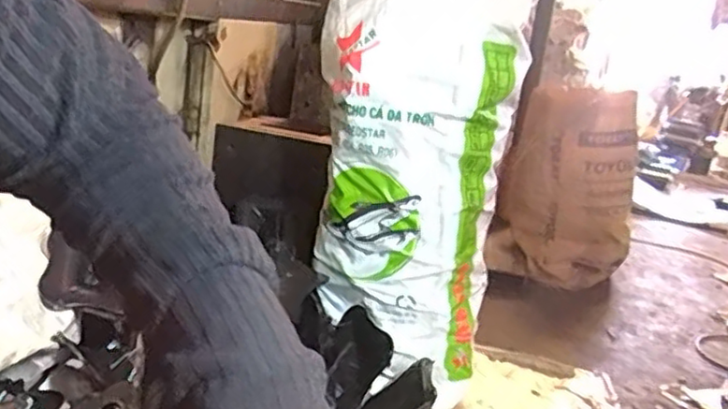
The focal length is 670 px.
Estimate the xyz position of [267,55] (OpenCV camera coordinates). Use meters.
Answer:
(-0.279, -0.428, 1.879)

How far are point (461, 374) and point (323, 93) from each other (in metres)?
1.048

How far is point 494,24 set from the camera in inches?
47.25

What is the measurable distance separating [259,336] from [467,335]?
116.7 centimetres

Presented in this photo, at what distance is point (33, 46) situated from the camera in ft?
0.844

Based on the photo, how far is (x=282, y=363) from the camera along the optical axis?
0.277 metres

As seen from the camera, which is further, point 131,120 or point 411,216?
point 411,216

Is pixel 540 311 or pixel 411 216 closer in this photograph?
pixel 411 216

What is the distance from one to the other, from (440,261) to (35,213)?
30.88 inches

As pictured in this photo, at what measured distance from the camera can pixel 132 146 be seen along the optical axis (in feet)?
1.146

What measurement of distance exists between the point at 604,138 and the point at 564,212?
0.842ft

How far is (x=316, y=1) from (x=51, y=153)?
206.6 cm

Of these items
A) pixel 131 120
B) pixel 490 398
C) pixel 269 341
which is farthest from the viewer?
pixel 490 398

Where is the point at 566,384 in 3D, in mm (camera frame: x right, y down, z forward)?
(445, 396, 1538)

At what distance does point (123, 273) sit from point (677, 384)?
1608mm

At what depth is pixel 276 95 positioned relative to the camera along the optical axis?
2.153 metres

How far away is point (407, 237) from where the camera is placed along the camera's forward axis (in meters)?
1.295

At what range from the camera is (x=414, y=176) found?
1264 mm

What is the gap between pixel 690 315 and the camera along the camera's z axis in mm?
2183

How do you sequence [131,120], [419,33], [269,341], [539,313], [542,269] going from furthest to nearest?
[542,269], [539,313], [419,33], [131,120], [269,341]

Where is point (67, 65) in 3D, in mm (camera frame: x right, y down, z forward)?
(-131, -62, 283)

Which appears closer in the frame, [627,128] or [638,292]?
[627,128]

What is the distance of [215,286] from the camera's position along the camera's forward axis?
291mm
